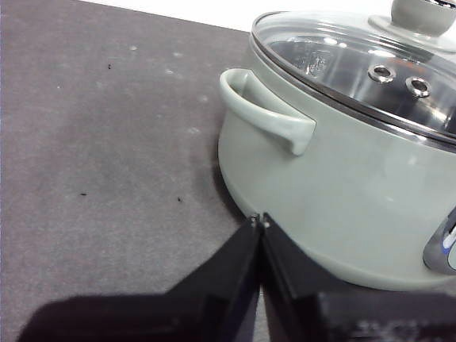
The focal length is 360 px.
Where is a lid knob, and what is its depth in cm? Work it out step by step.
Location: (422, 10)
Opposite edges: (393, 1), (453, 21)
Apparent size = √((453 − 393)² + (21 − 1)²) = 63 px
Real size ≈ 4.3 cm
Depth = focal length × real size / apparent size = 360 × 4.3 / 63 = 24.6 cm
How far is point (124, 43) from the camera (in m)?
0.548
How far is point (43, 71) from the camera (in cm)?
42.1
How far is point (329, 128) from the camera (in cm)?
21.6
